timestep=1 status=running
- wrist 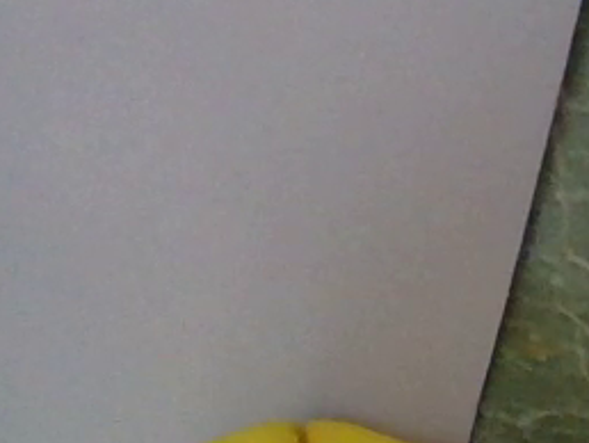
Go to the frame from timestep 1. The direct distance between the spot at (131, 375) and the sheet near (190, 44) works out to 0.04 metres.
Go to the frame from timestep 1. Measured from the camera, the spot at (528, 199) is 0.08 metres away.
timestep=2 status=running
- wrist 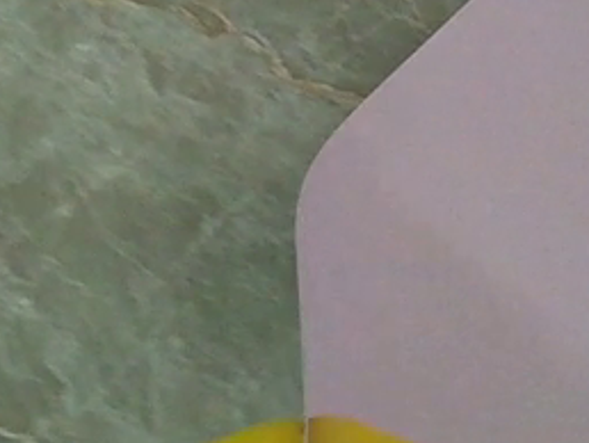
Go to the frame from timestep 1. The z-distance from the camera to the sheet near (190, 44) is 0.10 metres.
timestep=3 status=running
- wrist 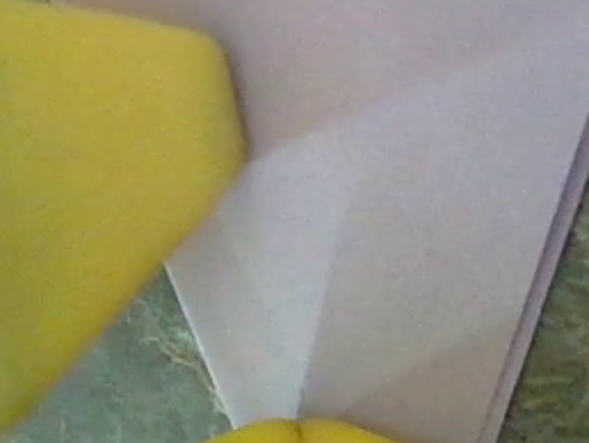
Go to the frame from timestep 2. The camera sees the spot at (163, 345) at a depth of 0.15 metres.
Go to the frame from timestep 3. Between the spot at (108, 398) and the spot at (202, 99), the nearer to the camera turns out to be the spot at (202, 99).
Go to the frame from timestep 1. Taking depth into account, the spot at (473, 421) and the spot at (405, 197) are 0.02 metres apart.
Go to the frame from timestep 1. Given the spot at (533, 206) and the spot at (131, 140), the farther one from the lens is the spot at (131, 140).
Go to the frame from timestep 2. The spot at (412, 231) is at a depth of 0.15 metres.
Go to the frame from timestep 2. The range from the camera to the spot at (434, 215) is 0.15 metres.
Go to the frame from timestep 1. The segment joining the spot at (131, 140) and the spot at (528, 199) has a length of 0.05 metres.
